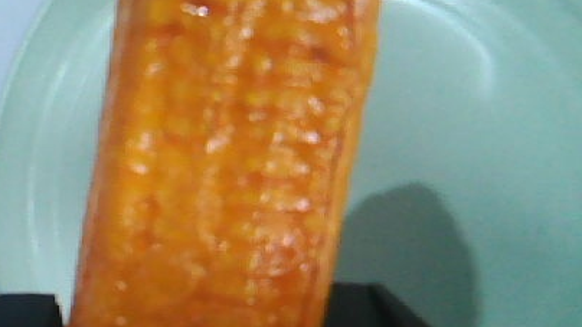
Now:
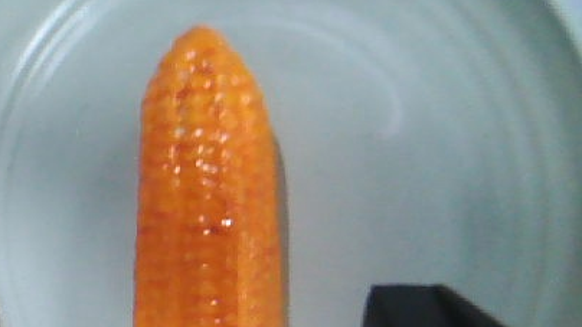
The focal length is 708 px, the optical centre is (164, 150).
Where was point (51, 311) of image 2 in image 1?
hidden
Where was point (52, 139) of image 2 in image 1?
hidden
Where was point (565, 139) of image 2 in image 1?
out of view
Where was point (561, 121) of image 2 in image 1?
out of view
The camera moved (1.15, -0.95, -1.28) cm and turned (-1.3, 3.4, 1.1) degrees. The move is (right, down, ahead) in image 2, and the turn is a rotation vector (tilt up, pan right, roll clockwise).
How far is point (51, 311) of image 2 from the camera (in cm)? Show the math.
In image 1: hidden, so can't triangulate
Depth by eye ≈ 23.4 cm
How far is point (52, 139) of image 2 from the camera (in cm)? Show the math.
In image 1: hidden, so can't triangulate
Depth by eye ≈ 24.1 cm
